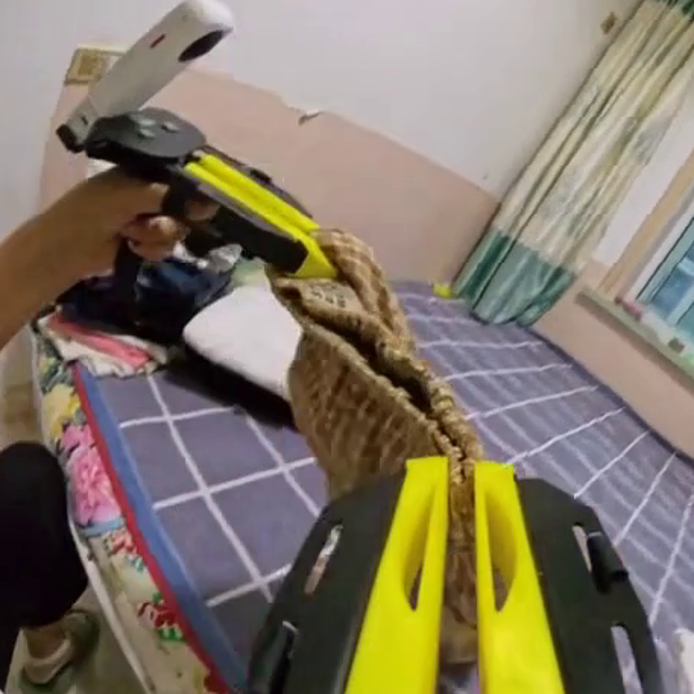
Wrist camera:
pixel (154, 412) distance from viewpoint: 0.87 metres.
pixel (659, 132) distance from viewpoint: 1.79 metres.
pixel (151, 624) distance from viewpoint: 0.51 metres.
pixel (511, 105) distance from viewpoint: 1.94 metres.
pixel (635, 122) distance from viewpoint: 1.82 metres.
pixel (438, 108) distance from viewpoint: 1.79 metres.
